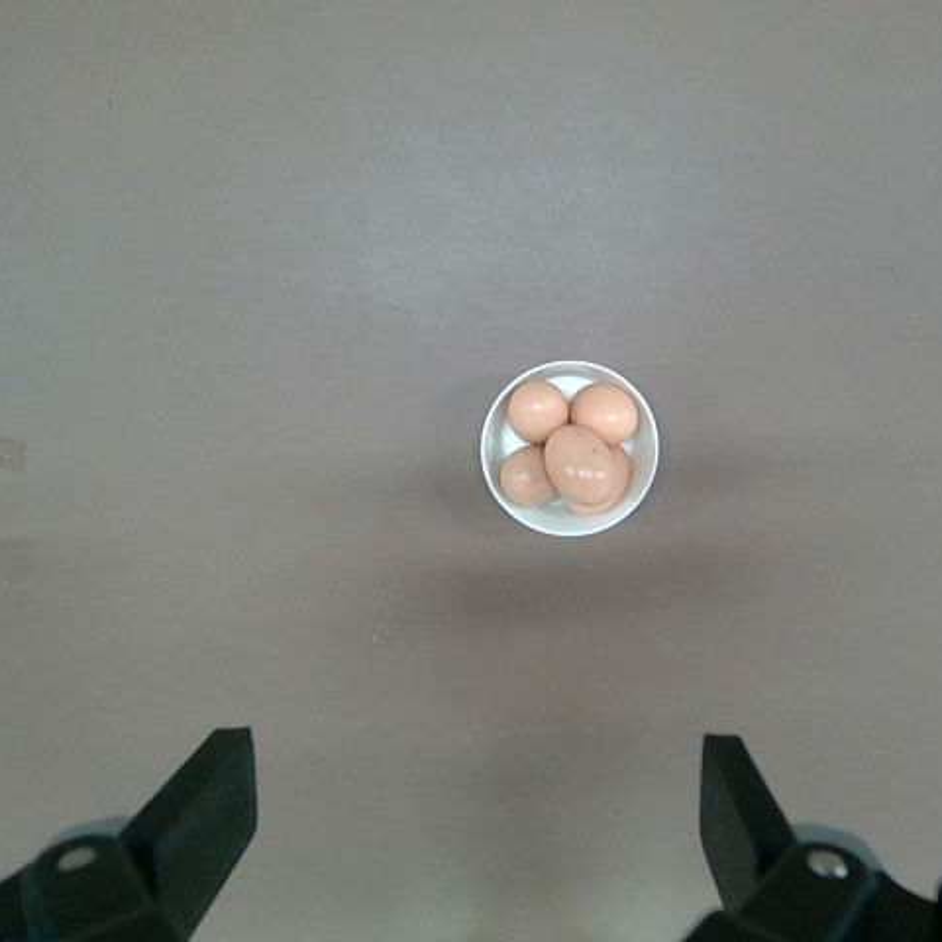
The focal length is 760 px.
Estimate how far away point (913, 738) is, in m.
0.60
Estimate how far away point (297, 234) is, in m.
0.53
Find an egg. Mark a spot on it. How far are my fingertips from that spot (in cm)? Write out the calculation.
Where the fingertips would meet: pixel (484, 750), depth ≈ 16.4 cm
Egg: pixel (536, 403), depth ≈ 50.0 cm
Forward = object depth − fingertip depth = 50.0 − 16.4 = 33.6 cm
Right of the fingertips ≈ 1.2 cm
Down from the fingertips ≈ -10.6 cm
Total distance = √(forward² + right² + down²) = √(33.6² + 1.2² + (-10.6)²) = 35.3 cm
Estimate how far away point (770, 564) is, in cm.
57.5
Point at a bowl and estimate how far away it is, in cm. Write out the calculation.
Position in the image: (554, 519)
Edge pixels: (481, 449), (658, 449)
Span in the image = 658 − 481 = 177 px
Actual span ≈ 12.0 cm
Distance from the camera = focal length × actual span / span in the image = 760 × 12.0 / 177 = 51.5 cm
